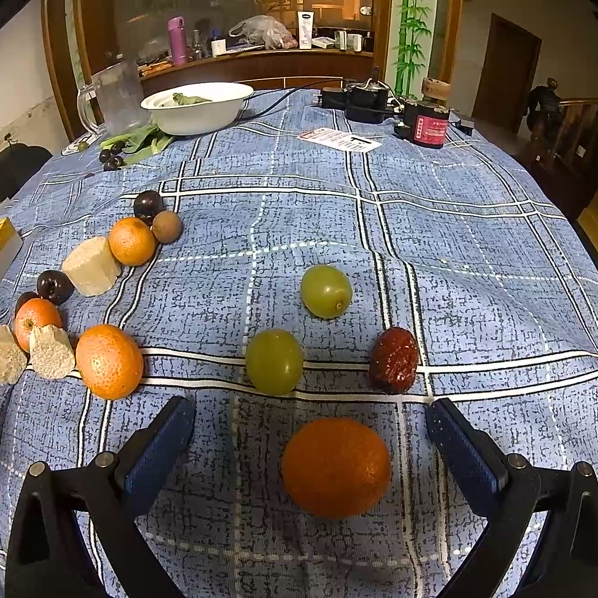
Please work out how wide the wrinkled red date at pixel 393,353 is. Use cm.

2 centimeters

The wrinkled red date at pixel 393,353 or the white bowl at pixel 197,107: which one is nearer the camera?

The wrinkled red date

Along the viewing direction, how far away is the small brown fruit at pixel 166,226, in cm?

16 centimeters

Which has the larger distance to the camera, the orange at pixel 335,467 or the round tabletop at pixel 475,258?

The round tabletop

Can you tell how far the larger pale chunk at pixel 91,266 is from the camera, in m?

0.13 meters

